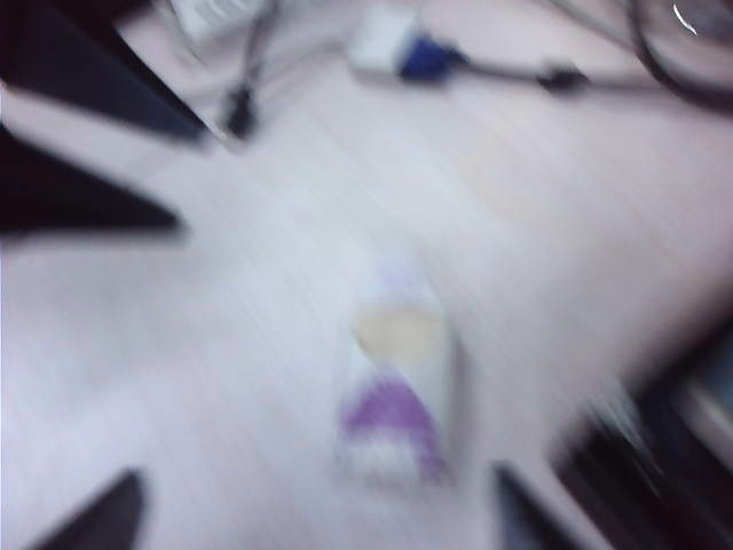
Range to the point at <72, 372> (meters)? Answer: 0.310
Less than 0.1 metres between the lens and the point at <552, 455>? (Y/N) Answer: N
Ranking the point at <546, 395> and the point at <344, 259> by distance from the camera, which comes out farther? Answer: point at <344, 259>
Find the depth of the point at <699, 59>. Report lengths in meters. Answer: 0.328
